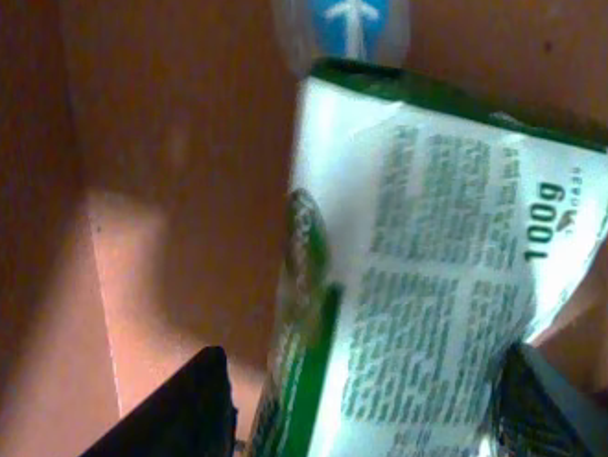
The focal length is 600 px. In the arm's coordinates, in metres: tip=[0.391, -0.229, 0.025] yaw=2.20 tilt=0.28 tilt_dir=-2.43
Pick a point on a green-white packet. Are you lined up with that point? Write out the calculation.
Green-white packet: pixel (437, 271)
Going straight down, the gripper lands at: (366, 377)
Error right in the picture ≈ 0.010 m
Error up in the picture ≈ 0.021 m
Picture right, in the arm's axes = (cos(yaw), sin(yaw)) = (cos(2.20), sin(2.20)) = (-0.589, 0.808)
Picture up, in the arm's axes = (-sin(yaw), cos(yaw)) = (-0.808, -0.589)
Move = error right * picture right + error up * picture up = 0.010 * (-0.589, 0.808) + 0.021 * (-0.808, -0.589) = (-0.023, -0.004) m
New position = tip + move = (0.391, -0.229) + (-0.023, -0.004) = (0.368, -0.233) m
Length of the move = sqrt((-0.023)^2 + (-0.004)^2) = 0.023 m
Lined up (within 0.02 m)? 0.023 >= 0.02, so no
